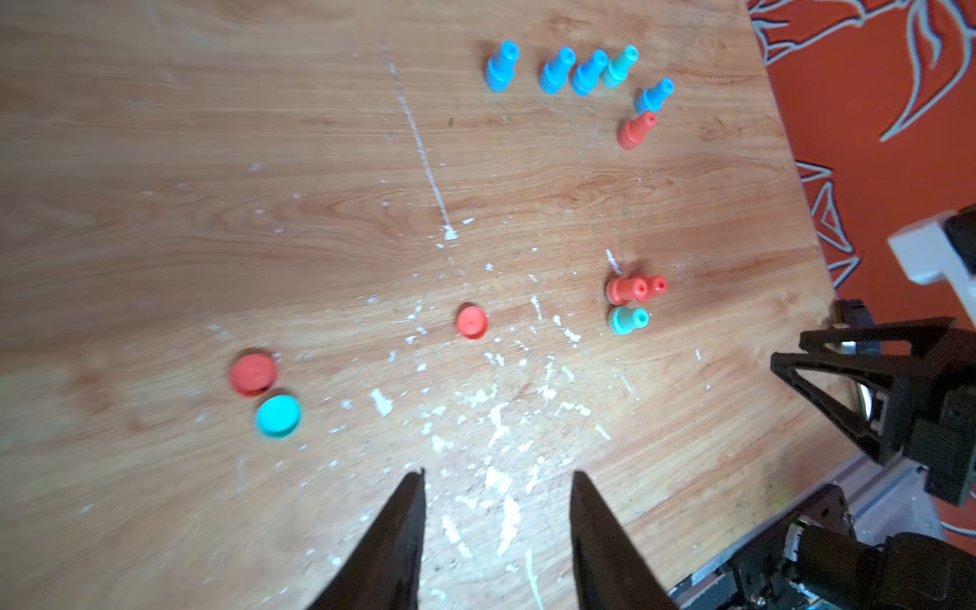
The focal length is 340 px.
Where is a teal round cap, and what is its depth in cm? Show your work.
Pixel: (278, 416)
Endpoints: (279, 395), (279, 437)
Apparent size = 437 - 395 = 42 px
Actual size: about 2.7 cm
Distance = focal length * actual size / apparent size = 340 * 2.7 / 42 = 21.9 cm
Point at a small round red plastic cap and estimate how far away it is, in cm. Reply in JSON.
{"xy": [471, 322], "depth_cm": 29.3}
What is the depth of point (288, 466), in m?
0.23
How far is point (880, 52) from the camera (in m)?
0.46
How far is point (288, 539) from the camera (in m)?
0.23
